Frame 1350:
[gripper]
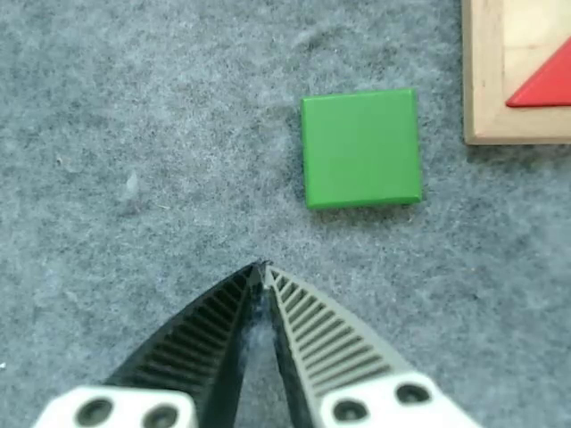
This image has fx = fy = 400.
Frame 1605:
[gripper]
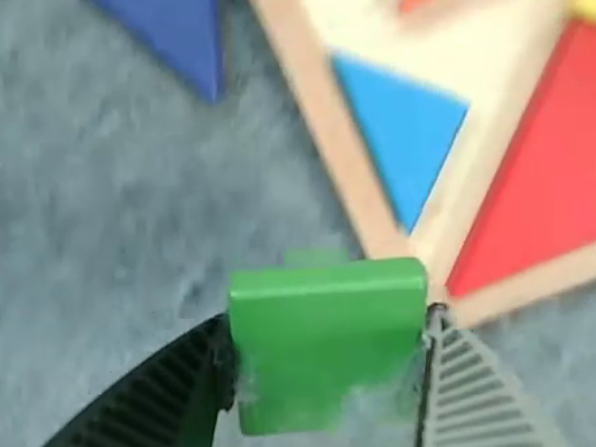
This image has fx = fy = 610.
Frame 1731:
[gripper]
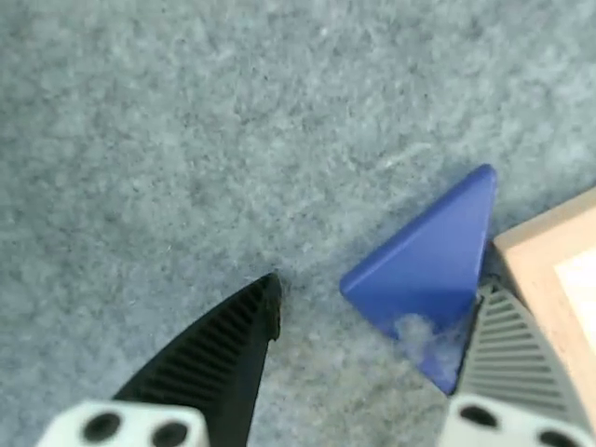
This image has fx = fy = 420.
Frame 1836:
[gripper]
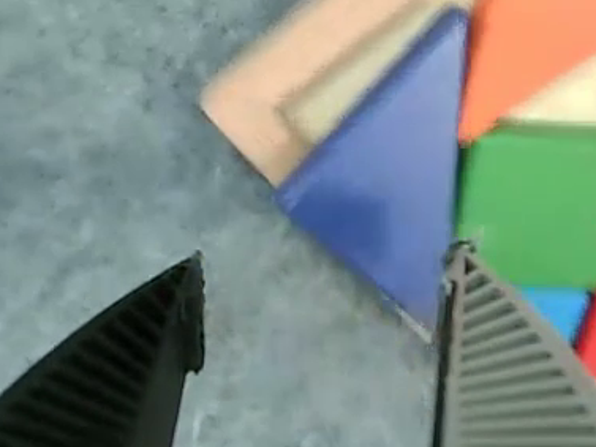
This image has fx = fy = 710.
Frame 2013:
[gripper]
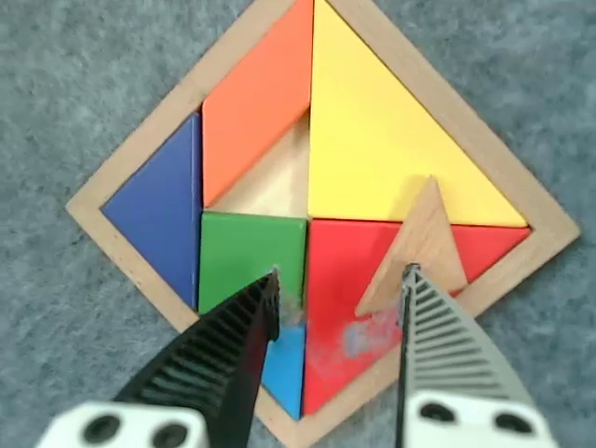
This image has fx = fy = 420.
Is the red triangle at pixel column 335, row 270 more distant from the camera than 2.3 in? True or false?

true

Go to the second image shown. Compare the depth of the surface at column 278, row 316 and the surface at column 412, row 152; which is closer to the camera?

the surface at column 278, row 316

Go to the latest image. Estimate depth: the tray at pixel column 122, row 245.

around 5.9 in

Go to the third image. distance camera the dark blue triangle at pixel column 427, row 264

around 4.0 in

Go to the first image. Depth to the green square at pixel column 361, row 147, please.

around 4.8 in

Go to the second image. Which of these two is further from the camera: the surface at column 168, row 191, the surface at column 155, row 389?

the surface at column 168, row 191

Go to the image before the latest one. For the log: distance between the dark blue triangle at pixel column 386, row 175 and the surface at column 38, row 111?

around 2.7 in

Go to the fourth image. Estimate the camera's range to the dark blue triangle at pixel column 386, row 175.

around 5.4 in

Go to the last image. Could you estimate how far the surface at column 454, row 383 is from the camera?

around 3.2 in

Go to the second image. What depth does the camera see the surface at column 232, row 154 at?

around 6.3 in

